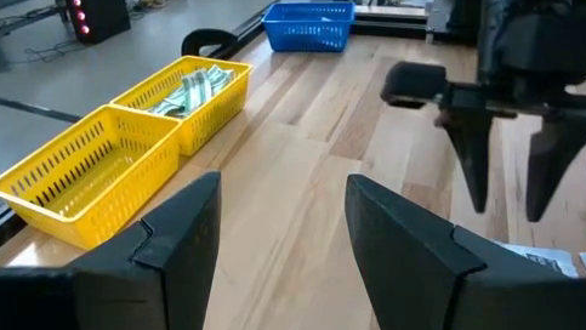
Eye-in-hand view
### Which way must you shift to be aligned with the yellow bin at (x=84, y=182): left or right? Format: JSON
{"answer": "left"}

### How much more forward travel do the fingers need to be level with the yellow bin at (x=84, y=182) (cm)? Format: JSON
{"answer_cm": 28.0}

